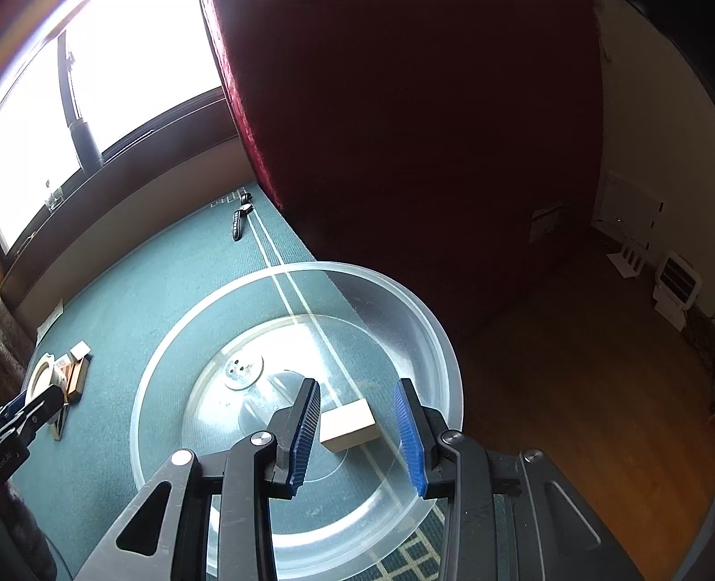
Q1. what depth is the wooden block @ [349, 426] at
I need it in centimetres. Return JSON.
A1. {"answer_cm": 13.3}

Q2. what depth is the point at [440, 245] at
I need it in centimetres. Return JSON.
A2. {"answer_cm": 62.8}

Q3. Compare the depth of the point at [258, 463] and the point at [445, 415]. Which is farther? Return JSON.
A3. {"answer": "point at [445, 415]"}

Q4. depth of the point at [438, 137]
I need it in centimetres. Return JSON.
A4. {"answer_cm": 46.3}

